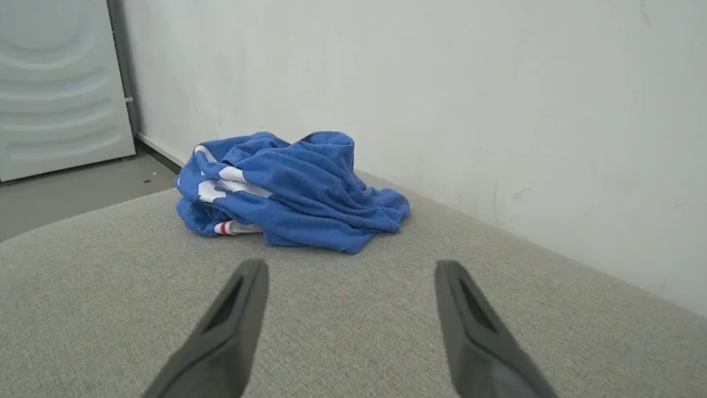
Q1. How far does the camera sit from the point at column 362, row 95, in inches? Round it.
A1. 30 inches

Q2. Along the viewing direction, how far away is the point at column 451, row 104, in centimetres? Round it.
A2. 64 centimetres

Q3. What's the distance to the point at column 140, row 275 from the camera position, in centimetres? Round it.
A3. 36 centimetres

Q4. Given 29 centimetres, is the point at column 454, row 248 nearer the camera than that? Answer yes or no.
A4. no

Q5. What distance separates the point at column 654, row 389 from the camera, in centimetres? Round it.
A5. 27 centimetres

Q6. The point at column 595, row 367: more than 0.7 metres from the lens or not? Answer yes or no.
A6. no

